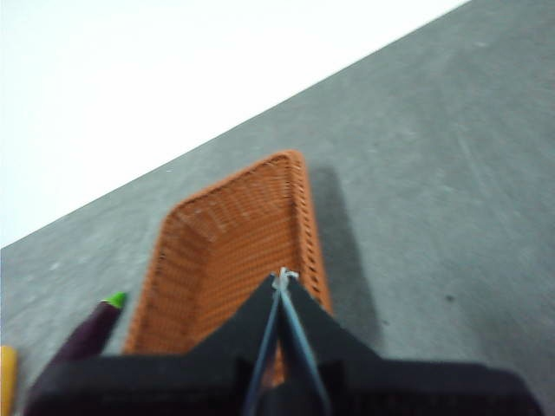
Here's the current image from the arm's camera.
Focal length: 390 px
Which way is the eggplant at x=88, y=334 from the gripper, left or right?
left
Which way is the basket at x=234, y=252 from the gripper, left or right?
left
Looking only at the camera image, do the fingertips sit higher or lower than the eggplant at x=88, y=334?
higher
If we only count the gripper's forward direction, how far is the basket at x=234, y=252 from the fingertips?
0.285m
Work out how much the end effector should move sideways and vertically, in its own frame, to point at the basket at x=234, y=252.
0.057m to the left, 0.140m down
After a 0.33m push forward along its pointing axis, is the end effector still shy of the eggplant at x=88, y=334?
no
